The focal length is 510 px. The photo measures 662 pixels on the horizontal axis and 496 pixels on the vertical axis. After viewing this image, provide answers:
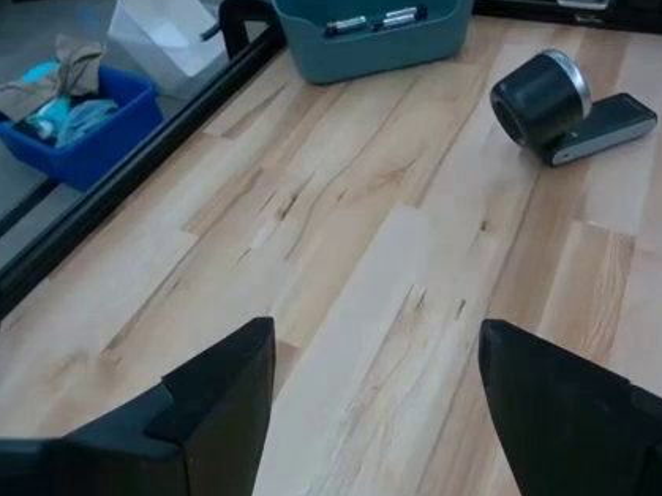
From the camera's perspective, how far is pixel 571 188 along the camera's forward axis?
0.406 meters

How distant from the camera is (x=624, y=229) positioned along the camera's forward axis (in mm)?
373

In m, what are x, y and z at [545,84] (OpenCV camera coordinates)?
(0.154, -0.117, 0.366)

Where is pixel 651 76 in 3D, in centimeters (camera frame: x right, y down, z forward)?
(30.8, -16.5, 49.0)

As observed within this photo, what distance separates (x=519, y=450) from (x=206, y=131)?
48.4cm

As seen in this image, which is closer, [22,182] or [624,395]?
[624,395]

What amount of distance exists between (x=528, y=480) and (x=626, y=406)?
0.027 m

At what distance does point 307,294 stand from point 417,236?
0.097 meters

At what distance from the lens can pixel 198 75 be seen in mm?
2002

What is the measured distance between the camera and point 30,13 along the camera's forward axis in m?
3.013

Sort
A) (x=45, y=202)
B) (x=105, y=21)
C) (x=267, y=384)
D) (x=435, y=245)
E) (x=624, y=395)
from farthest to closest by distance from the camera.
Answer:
(x=105, y=21)
(x=45, y=202)
(x=435, y=245)
(x=267, y=384)
(x=624, y=395)

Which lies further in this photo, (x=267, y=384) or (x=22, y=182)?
(x=22, y=182)

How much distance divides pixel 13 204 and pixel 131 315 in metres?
1.821

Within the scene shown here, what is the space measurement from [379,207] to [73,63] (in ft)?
6.627

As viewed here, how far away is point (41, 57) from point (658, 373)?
3027 millimetres

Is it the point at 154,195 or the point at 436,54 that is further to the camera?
the point at 436,54

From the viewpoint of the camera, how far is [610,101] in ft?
1.451

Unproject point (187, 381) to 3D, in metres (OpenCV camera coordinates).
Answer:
(-0.021, 0.020, 0.076)

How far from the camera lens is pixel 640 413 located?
0.211ft

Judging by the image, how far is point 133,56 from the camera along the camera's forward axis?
2046 millimetres

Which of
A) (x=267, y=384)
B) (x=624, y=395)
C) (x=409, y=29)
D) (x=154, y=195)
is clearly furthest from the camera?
(x=409, y=29)

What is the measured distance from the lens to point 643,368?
30.1 cm

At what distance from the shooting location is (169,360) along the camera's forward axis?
346 mm
